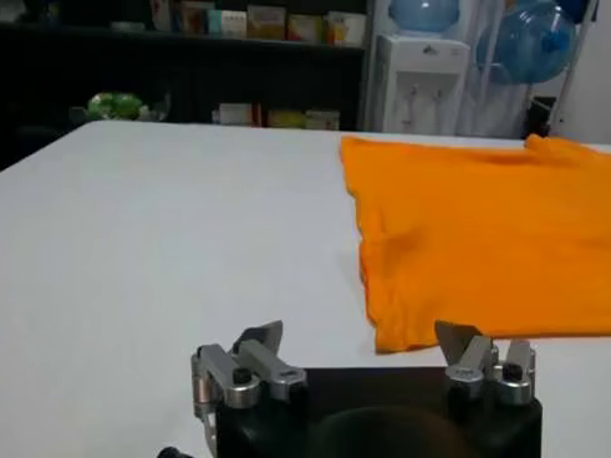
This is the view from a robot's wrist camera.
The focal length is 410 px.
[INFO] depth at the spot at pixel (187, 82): 186.3cm
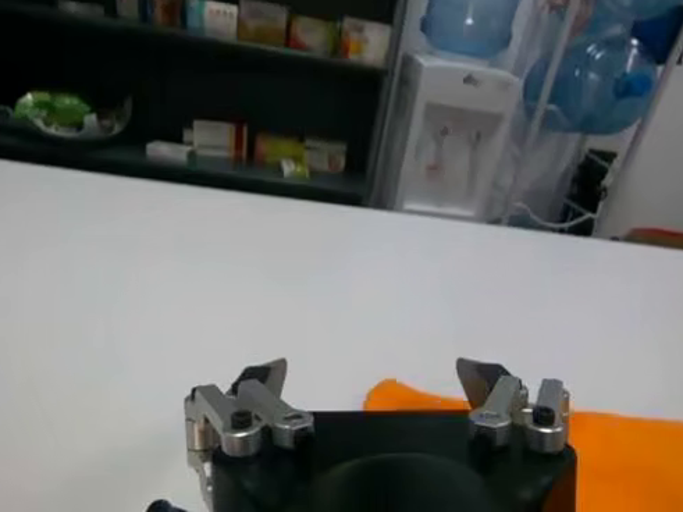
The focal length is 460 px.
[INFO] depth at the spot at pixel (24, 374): 24.8cm
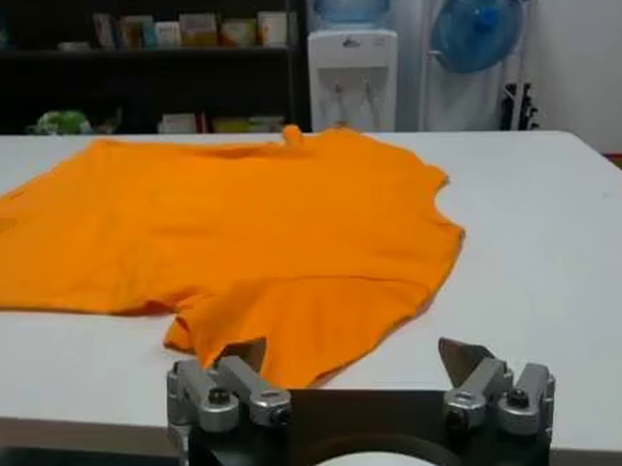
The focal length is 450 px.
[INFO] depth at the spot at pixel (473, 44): 141.1cm
